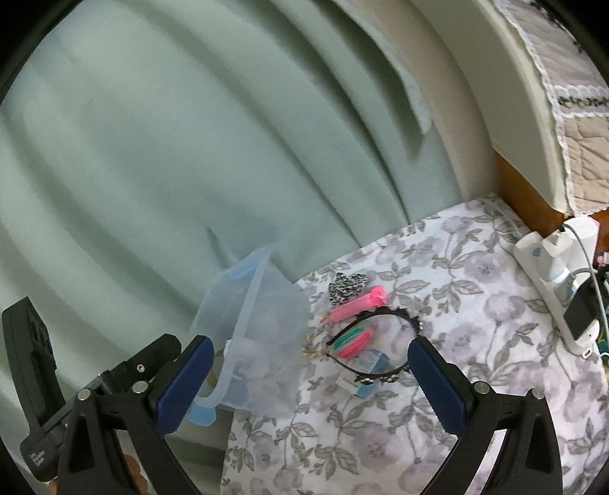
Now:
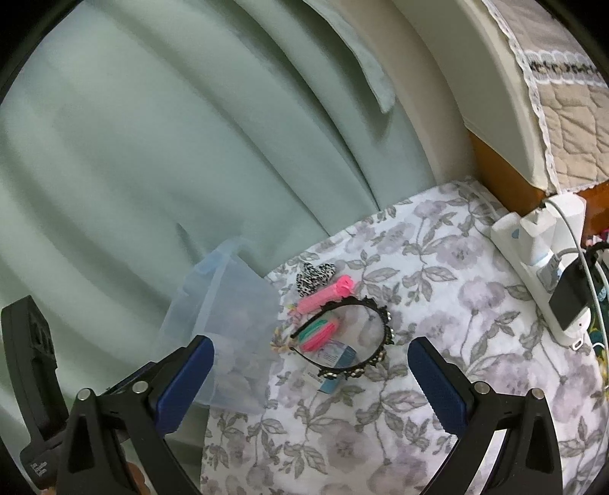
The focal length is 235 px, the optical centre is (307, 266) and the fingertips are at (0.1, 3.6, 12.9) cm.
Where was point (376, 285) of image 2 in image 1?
[408, 296]
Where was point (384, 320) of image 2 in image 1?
[416, 330]
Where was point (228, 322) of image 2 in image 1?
[259, 328]
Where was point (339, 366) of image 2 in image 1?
[374, 372]
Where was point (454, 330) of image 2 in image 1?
[480, 339]
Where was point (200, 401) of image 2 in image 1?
[230, 405]
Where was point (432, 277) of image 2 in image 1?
[460, 290]
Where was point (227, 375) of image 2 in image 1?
[257, 379]
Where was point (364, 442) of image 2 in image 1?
[395, 443]
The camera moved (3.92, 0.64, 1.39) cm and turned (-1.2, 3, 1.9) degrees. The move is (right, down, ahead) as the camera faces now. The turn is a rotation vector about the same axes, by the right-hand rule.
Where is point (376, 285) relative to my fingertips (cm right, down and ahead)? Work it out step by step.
Match in image 1: (408, 296)
Lens distortion: too large to triangulate
Estimated depth ≈ 34.9 cm
Right of the camera ≈ 10.7 cm
Down from the camera ≈ 2.8 cm
From the fingertips = (right, down, depth) - fingertips = (10.7, 2.8, 34.9) - (0.1, 3.6, 12.9) = (10.6, -0.8, 22.0) cm
Would closing now pinch that exact spot? no
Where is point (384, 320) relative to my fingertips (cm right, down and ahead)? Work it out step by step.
Match in image 1: (416, 330)
Lens distortion: too large to triangulate
Estimated depth ≈ 29.7 cm
Right of the camera ≈ 10.3 cm
Down from the camera ≈ 7.2 cm
From the fingertips = (right, down, depth) - fingertips = (10.3, 7.2, 29.7) - (0.1, 3.6, 12.9) = (10.2, 3.6, 16.8) cm
Would closing now pinch that exact spot? no
